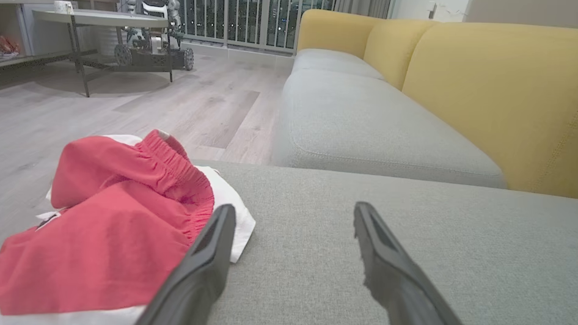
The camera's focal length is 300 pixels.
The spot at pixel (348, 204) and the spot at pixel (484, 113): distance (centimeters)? 71.2 centimeters
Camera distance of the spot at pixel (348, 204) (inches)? 15.8 inches
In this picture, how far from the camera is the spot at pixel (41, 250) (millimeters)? 177 millimeters
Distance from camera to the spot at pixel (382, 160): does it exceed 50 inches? No
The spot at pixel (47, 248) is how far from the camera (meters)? 0.180 meters
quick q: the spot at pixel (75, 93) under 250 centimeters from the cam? Yes
